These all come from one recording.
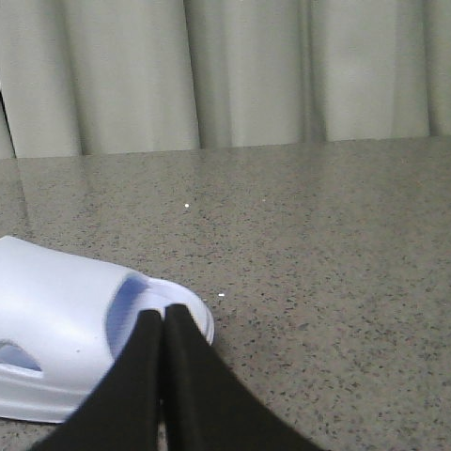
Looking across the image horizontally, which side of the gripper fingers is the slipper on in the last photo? left
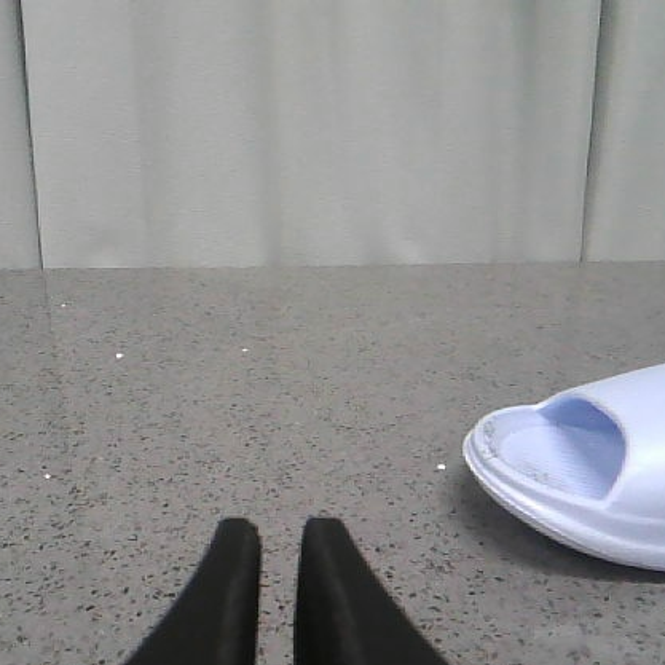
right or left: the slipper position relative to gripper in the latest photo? right
